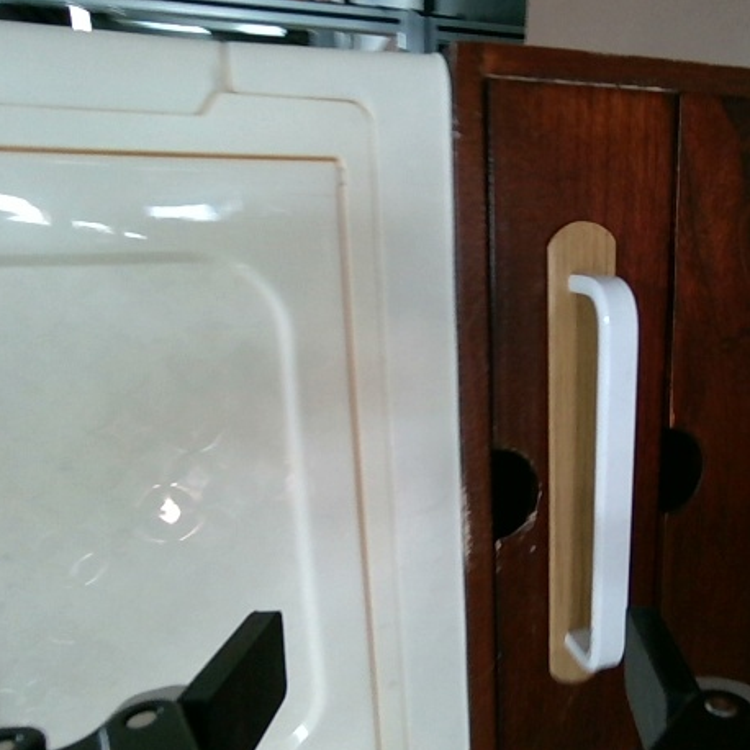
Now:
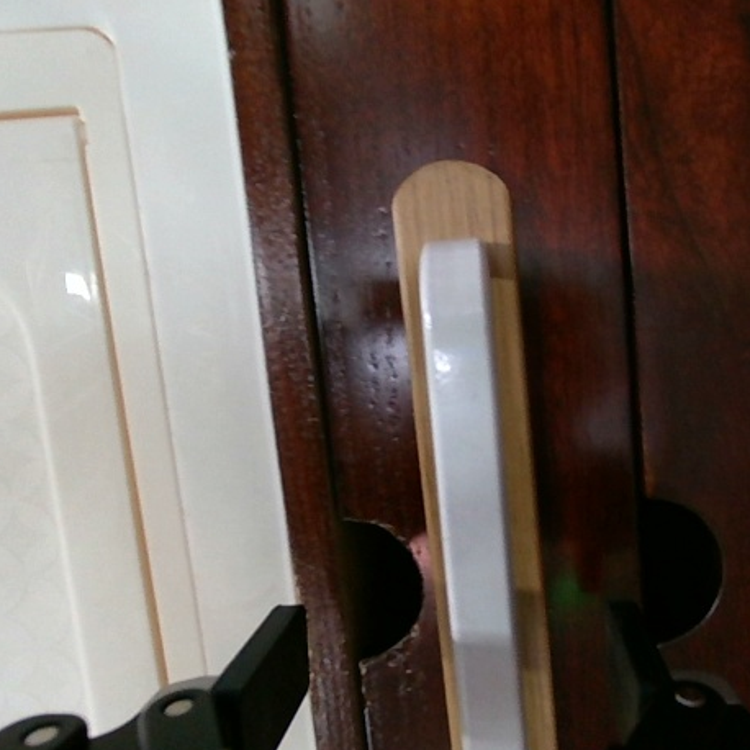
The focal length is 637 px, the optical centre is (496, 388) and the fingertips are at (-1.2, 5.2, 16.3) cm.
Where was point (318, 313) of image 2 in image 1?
[493, 313]
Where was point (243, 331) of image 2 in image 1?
[442, 324]
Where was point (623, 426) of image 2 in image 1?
[658, 385]
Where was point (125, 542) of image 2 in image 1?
[345, 471]
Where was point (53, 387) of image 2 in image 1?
[303, 360]
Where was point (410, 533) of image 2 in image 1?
[536, 456]
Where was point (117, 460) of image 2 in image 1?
[344, 413]
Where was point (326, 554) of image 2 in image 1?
[486, 473]
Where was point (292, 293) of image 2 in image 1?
[479, 300]
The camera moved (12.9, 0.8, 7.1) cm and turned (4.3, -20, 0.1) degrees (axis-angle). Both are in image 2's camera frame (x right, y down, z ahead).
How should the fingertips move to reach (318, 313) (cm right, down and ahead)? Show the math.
Same point in image 1: (493, 313)
Lens distortion: small
Without the rotation = (493, 313) rotated by (-4.3, 20, -0.1) degrees = (724, 358)
Disparity in x = 724 − 318 = 406 px
Pixels from centre = 724 − 496 = 228 px
Depth = (focal length × move right − pixels from centre × move ahead) / disparity = (637 × 12.9 − 228 × 7.1) / 406 = (8217.3 − 1618.8) / 406 = 6598.5 / 406 = 16.3 cm
Right of the camera = (x − centre x) × depth / focal length = (318 − 496) × 16.3 / 637 = -4.6 cm
Down from the camera = (y − centre y) × depth / focal length = (313 − 388) × 16.3 / 637 = -1.9 cm
Offset = (right, down, depth) − fingertips = (-4.6, -1.9, 16.3) − (-1.2, 5.2, 16.3) = (-3.4, -7.1, 0.0) cm
Would closing now pinch that exact spot? no
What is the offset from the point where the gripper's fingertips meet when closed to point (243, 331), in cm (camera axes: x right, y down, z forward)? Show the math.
Same point in image 1: (442, 324)
Lens distortion: small
Without the rotation = (442, 324) rotated by (-4.3, 20, -0.1) degrees = (668, 371)
Disparity in x = 668 − 243 = 425 px
Pixels from centre = 668 − 496 = 172 px
Depth = (focal length × move right − pixels from centre × move ahead) / disparity = (637 × 12.9 − 172 × 7.1) / 425 = (8217.3 − 1221.2) / 425 = 6996.1 / 425 = 16.5 cm
Right of the camera = (x − centre x) × depth / focal length = (243 − 496) × 16.5 / 637 = -6.6 cm
Down from the camera = (y − centre y) × depth / focal length = (331 − 388) × 16.5 / 637 = -1.5 cm
Offset = (right, down, depth) − fingertips = (-6.6, -1.5, 16.5) − (-1.2, 5.2, 16.3) = (-5.4, -6.7, 0.2) cm
Would closing now pinch that exact spot? no
